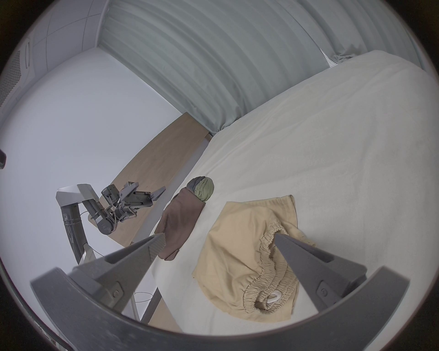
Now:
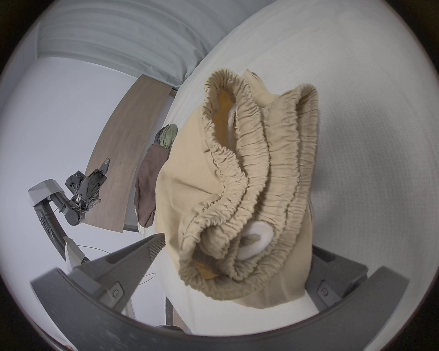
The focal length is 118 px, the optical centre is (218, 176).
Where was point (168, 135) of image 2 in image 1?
[206, 190]
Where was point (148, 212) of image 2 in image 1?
[171, 248]
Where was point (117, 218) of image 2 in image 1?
[127, 234]
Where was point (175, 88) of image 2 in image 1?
[211, 134]
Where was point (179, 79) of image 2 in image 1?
[216, 126]
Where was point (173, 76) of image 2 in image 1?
[212, 122]
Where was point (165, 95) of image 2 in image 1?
[201, 137]
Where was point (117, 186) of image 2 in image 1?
hidden
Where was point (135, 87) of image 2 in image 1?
[178, 122]
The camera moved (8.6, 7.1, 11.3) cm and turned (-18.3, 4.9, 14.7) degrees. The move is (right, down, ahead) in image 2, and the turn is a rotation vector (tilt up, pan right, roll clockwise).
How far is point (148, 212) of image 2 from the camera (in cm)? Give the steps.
Match in image 1: (171, 248)
Lens distortion: too large to triangulate
Depth by eye ≈ 38.7 cm
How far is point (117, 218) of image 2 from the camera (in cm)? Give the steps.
Match in image 1: (127, 234)
Lens distortion: too large to triangulate
Depth by eye ≈ 67.6 cm
